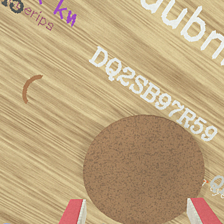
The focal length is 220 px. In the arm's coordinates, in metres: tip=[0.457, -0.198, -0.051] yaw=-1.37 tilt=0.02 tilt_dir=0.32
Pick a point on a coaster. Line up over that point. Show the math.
Coaster: pixel (143, 170)
Where the gripper would land: (133, 181)
Gap right in the image ≈ 0.008 m
Gap up in the image ≈ 0.010 m
Image right, in the arm's axes = (cos(yaw), sin(yaw)) = (cos(-1.37), sin(-1.37)) = (0.199, -0.980)
Image up, in the arm's axes = (-sin(yaw), cos(yaw)) = (0.980, 0.199)
Move = gap right * image right + gap up * image up = 0.008 * (0.199, -0.980) + 0.010 * (0.980, 0.199) = (0.011, -0.006) m
Goal = tip + move = (0.457, -0.198) + (0.011, -0.006) = (0.468, -0.204) m
Distance to move = sqrt(0.011^2 + (-0.006)^2) = 0.013 m
Lined up to begin with (within 0.02 m)? 0.013 < 0.02, so yes
